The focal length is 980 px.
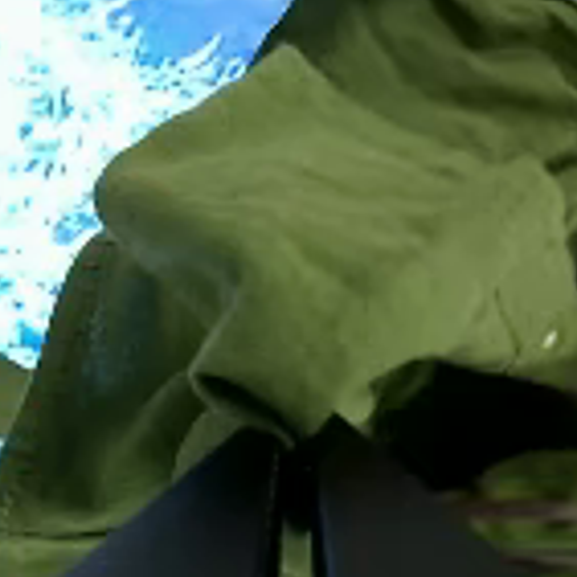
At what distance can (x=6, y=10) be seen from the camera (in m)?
0.40

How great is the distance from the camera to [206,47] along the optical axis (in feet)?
1.44

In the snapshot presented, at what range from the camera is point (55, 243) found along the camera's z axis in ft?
1.33

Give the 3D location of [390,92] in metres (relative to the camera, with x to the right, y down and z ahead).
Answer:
(0.050, -0.096, 0.480)

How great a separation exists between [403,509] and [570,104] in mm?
400

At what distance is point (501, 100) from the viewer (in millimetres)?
488

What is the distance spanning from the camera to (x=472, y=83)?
0.48 metres

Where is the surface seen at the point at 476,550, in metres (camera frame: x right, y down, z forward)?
(0.024, 0.033, 0.124)

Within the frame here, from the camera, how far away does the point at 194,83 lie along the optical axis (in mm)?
434

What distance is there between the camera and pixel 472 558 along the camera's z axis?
12.2cm

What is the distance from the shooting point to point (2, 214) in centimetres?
39.7

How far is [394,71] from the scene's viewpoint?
0.48 meters

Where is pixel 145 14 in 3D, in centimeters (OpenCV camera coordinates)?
(-6.2, -11.9, 42.4)
